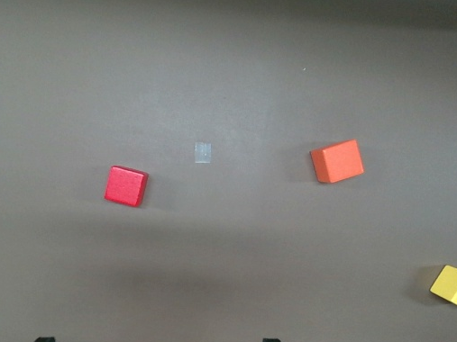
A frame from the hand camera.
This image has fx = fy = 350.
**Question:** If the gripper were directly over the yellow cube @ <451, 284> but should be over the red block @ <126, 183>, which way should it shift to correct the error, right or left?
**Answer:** Left.

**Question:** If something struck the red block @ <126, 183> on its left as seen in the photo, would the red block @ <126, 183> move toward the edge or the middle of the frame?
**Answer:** The middle.

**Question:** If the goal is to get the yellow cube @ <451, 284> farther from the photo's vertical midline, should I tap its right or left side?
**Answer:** Left.

